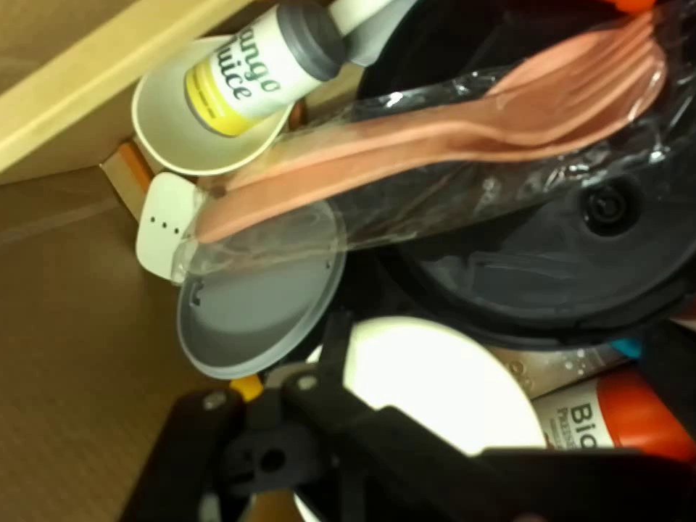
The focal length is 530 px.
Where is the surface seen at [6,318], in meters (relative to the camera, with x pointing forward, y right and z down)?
(0.175, -0.105, 0.018)

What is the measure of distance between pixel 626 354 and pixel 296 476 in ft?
0.356

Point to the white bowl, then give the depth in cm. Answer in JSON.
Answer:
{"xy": [438, 384], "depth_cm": 14.5}

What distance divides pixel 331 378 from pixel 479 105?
87 millimetres

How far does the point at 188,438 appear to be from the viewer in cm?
10.0

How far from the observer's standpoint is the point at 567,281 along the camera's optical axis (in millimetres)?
137

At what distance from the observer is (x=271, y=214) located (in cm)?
18.2

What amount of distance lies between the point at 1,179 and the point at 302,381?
0.478 ft

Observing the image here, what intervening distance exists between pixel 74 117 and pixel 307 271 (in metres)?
0.076

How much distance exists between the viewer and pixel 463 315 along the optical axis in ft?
0.485

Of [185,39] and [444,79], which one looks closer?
[185,39]

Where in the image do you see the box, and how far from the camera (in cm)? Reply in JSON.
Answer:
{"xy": [36, 406], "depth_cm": 16.7}

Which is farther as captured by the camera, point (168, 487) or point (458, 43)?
point (458, 43)

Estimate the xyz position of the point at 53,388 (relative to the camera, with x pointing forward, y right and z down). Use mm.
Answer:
(174, -91, 40)

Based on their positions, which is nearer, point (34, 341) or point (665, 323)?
point (665, 323)

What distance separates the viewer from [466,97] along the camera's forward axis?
0.154m

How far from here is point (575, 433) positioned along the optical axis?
0.156m

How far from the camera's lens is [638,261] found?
131 millimetres

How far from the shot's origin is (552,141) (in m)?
0.132
